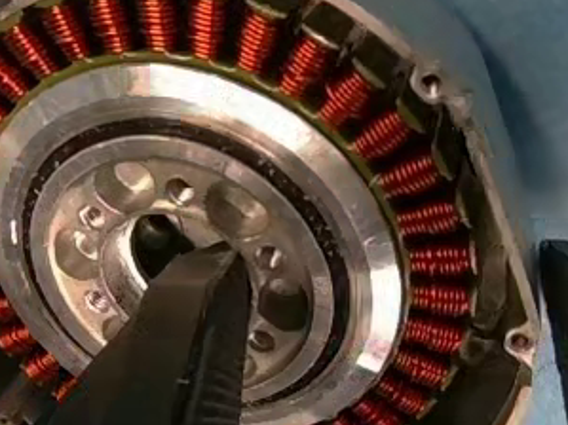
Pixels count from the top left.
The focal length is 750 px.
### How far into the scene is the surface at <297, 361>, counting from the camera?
Depth: 110 mm.

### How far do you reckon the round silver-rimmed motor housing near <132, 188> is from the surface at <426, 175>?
approx 40 mm

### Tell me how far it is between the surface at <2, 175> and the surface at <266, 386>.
Straight line: 49 mm.

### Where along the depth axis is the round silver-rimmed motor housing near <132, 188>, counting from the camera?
Close to 104 mm.

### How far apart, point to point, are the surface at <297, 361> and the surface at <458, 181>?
About 36 mm, straight-line.

